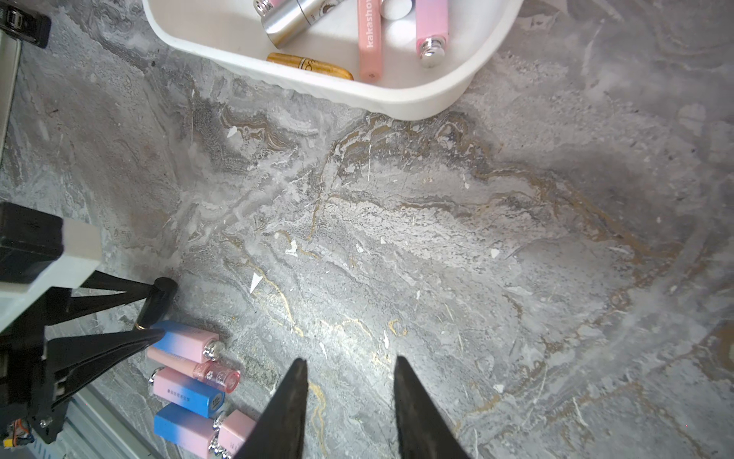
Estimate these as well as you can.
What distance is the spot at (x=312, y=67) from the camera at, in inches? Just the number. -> 7.7
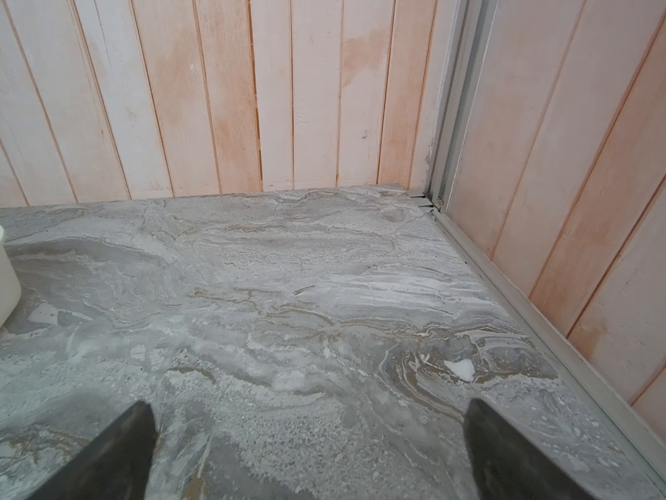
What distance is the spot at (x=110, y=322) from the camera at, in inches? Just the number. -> 10.8
